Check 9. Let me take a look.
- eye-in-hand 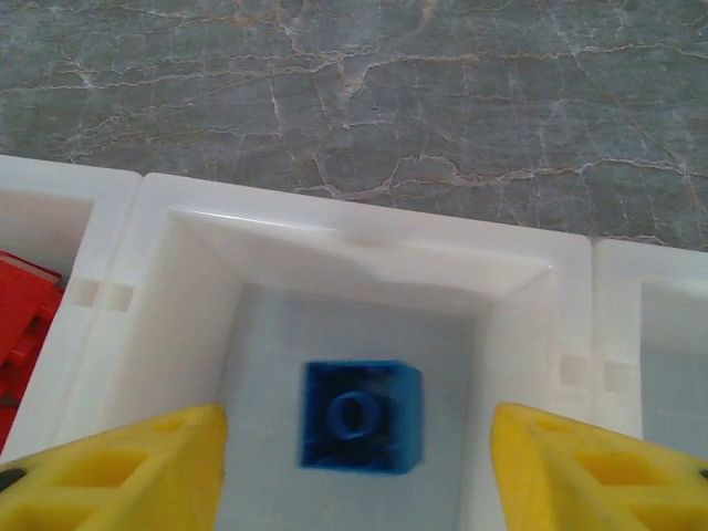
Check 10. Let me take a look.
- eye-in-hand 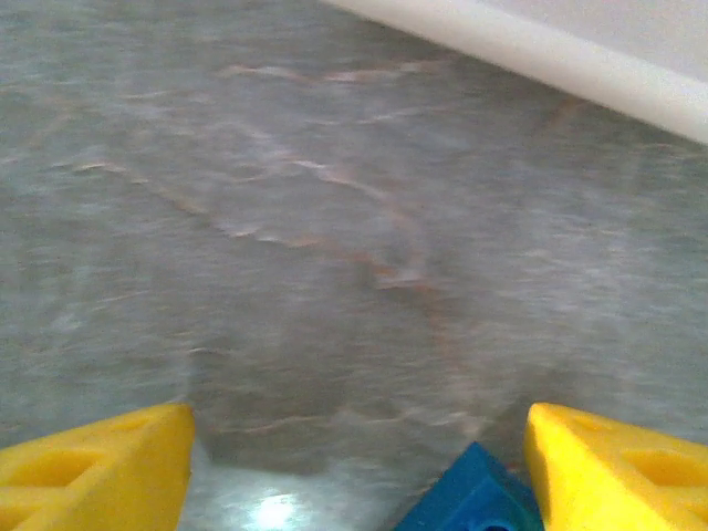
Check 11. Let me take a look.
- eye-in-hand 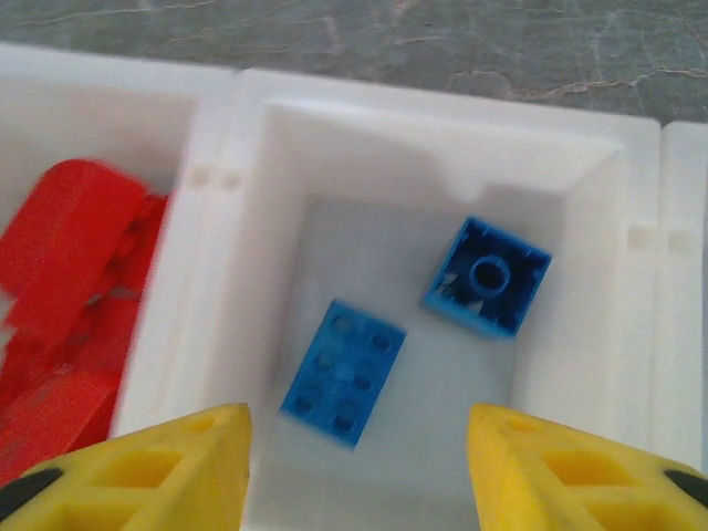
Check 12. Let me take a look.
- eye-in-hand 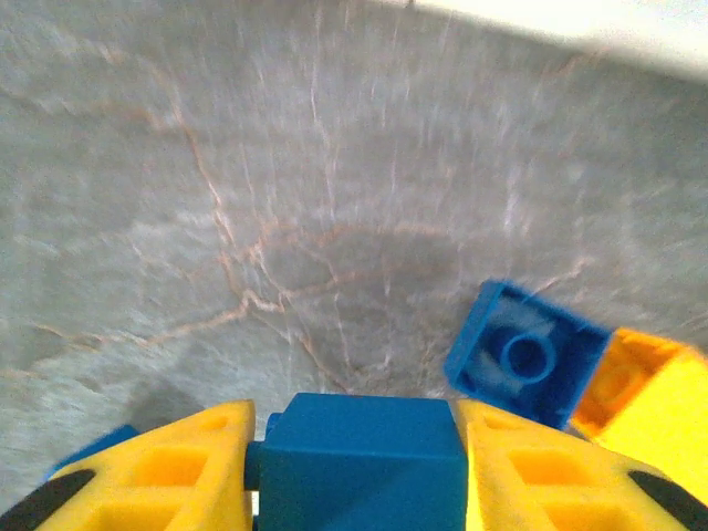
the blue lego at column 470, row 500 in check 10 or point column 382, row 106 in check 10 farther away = point column 382, row 106 in check 10
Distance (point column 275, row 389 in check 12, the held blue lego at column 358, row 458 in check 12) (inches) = 3
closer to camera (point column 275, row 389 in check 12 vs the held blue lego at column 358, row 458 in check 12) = held blue lego at column 358, row 458 in check 12
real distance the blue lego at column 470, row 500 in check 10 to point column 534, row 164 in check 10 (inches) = 3
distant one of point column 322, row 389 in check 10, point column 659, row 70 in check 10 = point column 322, row 389 in check 10
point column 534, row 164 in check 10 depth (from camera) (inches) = 4
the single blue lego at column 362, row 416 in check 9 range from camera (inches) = 5
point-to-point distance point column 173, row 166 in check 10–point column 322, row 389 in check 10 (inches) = 3
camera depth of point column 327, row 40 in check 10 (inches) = 4
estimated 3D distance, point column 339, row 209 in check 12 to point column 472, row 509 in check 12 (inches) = 4
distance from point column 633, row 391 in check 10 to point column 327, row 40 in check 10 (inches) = 5
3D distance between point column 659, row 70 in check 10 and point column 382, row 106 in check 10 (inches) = 2
